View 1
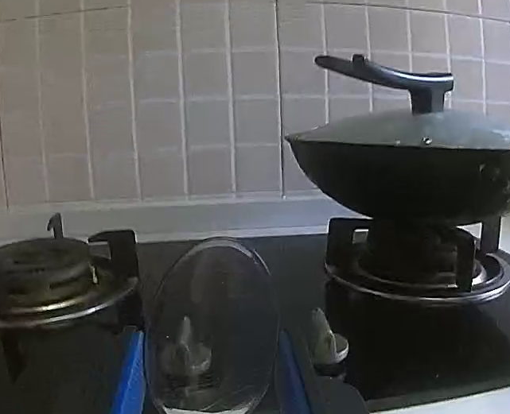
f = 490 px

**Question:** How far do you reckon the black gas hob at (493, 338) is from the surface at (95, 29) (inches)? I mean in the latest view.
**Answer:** approx. 26.5 in

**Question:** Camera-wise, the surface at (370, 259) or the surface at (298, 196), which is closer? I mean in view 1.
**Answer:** the surface at (370, 259)

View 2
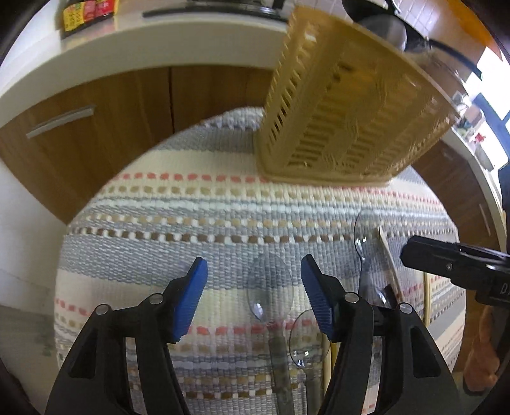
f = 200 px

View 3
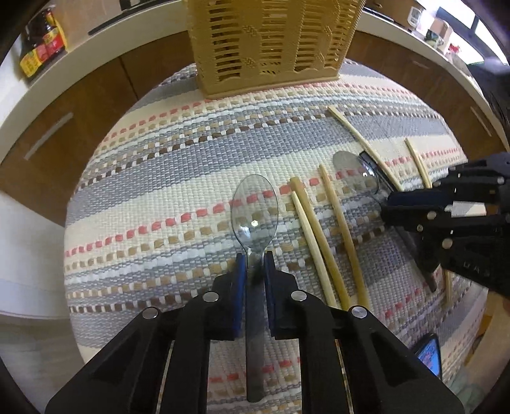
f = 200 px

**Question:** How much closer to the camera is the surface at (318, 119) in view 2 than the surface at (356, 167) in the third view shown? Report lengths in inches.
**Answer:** 1.6 in

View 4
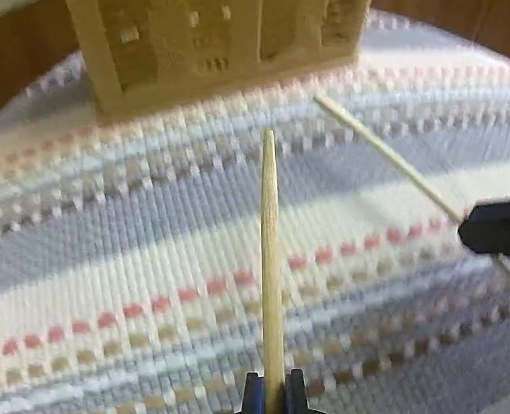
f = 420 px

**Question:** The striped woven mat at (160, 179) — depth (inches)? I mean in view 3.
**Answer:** approx. 6.0 in

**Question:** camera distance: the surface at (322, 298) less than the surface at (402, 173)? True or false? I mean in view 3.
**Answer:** true

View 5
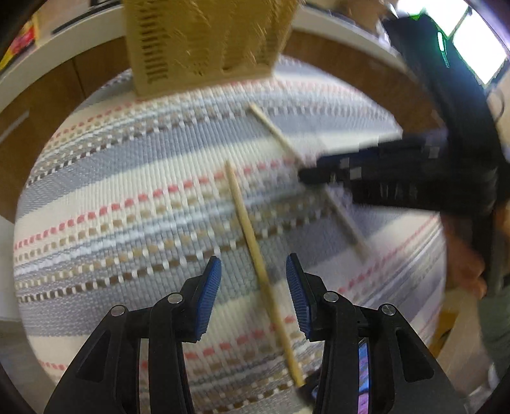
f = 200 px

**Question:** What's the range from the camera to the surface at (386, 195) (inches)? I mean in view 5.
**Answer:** approx. 3.2 in

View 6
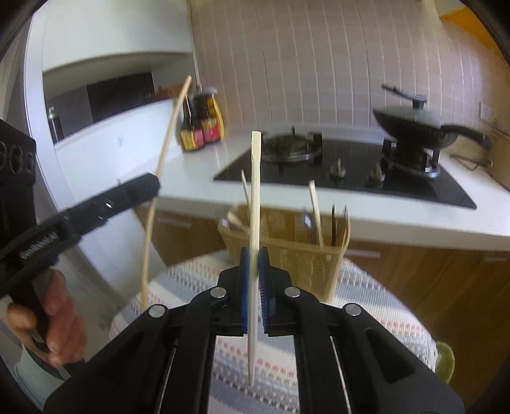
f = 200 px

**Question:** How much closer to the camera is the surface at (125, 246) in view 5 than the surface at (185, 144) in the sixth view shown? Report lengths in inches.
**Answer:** 25.7 in

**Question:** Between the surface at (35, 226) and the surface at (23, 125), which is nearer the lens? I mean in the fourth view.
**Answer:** the surface at (35, 226)

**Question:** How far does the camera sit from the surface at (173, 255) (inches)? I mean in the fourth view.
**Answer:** approx. 7.4 in

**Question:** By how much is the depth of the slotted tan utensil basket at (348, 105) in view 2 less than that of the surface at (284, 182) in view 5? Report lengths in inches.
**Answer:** 2.7 in

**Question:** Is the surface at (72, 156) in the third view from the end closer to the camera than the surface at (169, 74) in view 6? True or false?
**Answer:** true

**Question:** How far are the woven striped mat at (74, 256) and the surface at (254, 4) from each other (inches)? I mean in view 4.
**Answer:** approx. 6.4 in

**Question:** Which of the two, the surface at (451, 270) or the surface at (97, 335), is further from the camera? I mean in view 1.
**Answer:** the surface at (451, 270)

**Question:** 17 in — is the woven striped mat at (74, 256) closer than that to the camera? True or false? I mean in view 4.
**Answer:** true

